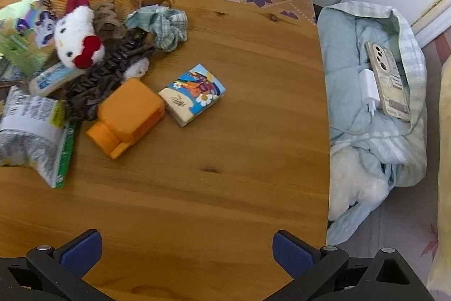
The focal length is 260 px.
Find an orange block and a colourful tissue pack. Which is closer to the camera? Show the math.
Orange block: pixel (126, 116), depth ≈ 26.0 cm
Colourful tissue pack: pixel (193, 94), depth ≈ 28.8 cm
Comparison: 26.0 < 28.8
Closer: orange block
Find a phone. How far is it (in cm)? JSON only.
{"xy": [387, 80], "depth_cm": 36.1}
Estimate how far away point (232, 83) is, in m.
0.317
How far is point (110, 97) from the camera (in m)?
0.260
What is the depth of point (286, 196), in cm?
29.8
